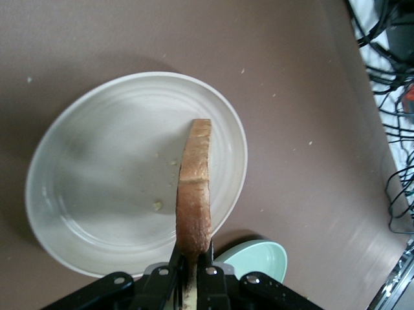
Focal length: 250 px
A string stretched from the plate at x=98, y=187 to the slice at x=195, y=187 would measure 114 mm.
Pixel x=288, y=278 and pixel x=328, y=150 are 281 mm apart.
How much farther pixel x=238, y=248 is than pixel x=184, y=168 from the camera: 190 mm.
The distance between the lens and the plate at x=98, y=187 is 216 mm.
